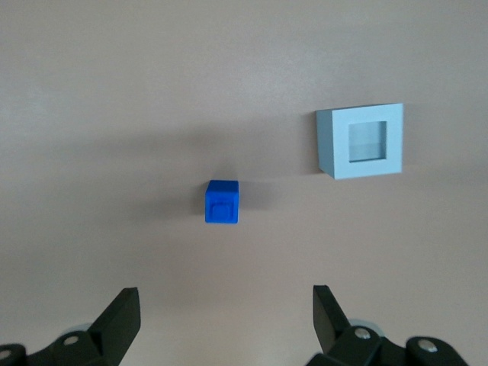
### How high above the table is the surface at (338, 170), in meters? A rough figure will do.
0.07 m

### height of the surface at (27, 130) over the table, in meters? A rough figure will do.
0.00 m

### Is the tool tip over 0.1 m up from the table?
yes

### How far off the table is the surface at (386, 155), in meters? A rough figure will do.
0.08 m

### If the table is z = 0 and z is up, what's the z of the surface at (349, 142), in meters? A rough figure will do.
0.07 m

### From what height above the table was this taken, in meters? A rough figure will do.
0.45 m

